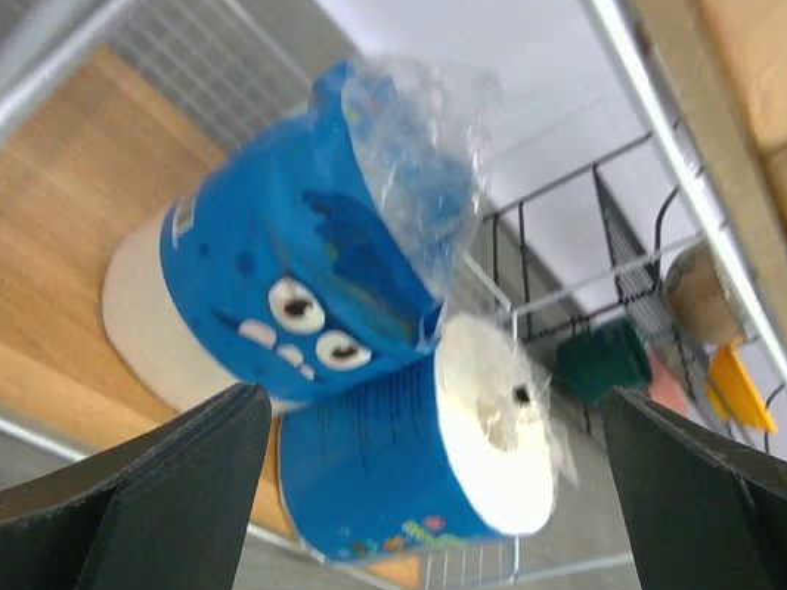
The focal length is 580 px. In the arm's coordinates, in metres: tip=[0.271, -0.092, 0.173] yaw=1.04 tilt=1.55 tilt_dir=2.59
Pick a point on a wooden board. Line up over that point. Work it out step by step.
Wooden board: pixel (108, 152)
Spot straight below the gripper: (100, 527)
Gap right in the image ≈ -0.062 m
Gap up in the image ≈ 0.167 m
Image right, in the arm's axes = (cos(yaw), sin(yaw)) = (cos(1.04), sin(1.04)) = (0.506, 0.862)
Image up, in the arm's axes = (-sin(yaw), cos(yaw)) = (-0.862, 0.506)
Move = gap right * image right + gap up * image up = -0.062 * (0.506, 0.862) + 0.167 * (-0.862, 0.506) = (-0.175, 0.031) m
Goal = tip + move = (0.271, -0.092) + (-0.175, 0.031) = (0.096, -0.061) m
Distance to move = sqrt((-0.175)^2 + 0.031^2) = 0.178 m
Already lined up (within 0.02 m)? 0.178 >= 0.02, so no
